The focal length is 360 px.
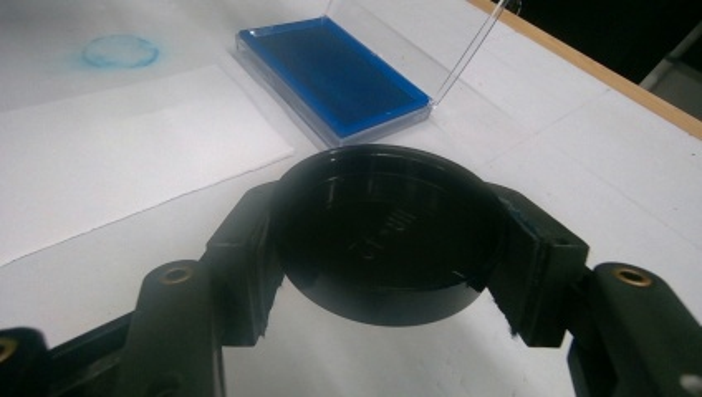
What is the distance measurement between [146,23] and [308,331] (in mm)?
278

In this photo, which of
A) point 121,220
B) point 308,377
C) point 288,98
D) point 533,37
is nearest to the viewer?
point 308,377

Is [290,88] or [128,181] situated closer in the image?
[128,181]

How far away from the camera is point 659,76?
1.336 metres

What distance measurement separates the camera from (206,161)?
207mm

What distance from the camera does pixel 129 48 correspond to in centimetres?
26.1

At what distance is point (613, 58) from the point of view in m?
1.429

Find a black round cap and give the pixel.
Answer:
(388, 227)

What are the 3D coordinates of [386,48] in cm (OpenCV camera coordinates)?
(3.4, -13.9, 33.0)

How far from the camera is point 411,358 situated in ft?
0.514

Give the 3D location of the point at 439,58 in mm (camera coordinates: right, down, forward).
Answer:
(85, -133, 338)

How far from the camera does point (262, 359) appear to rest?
14.6 cm

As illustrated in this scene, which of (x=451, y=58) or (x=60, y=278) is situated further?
(x=451, y=58)

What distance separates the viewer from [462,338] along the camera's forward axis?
16.7cm

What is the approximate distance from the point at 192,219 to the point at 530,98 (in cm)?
29.7

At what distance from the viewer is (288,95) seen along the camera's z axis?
0.813 feet

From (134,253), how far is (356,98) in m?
0.163

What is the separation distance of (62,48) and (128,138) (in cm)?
10.8
